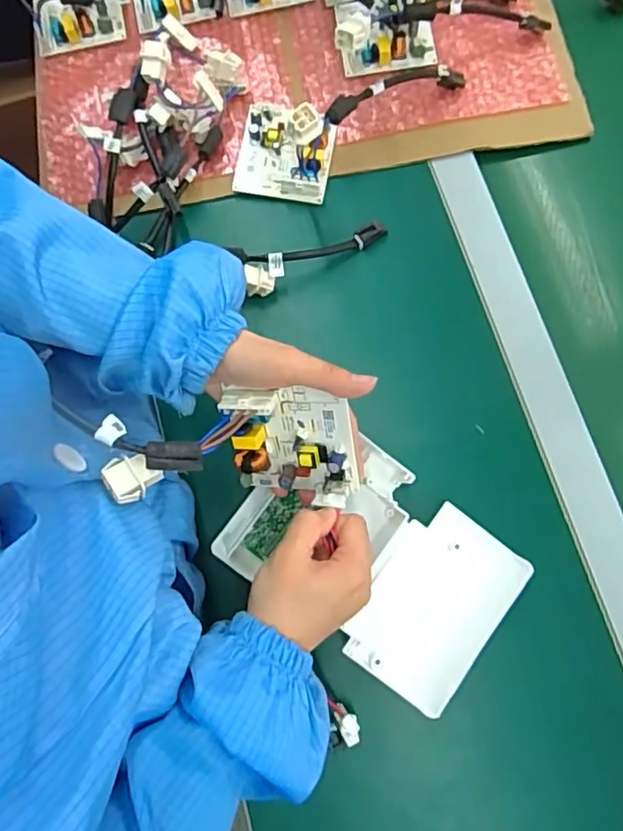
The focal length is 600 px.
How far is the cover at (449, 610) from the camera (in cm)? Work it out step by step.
Edges: (484, 529), (383, 684)
True size ≈ 13.3 cm
Apparent size = sqrt((484 - 383)^2 + (684 - 529)^2) = 185 px
Depth = focal length * true size / apparent size = 600 * 13.3 / 185 = 43.1 cm
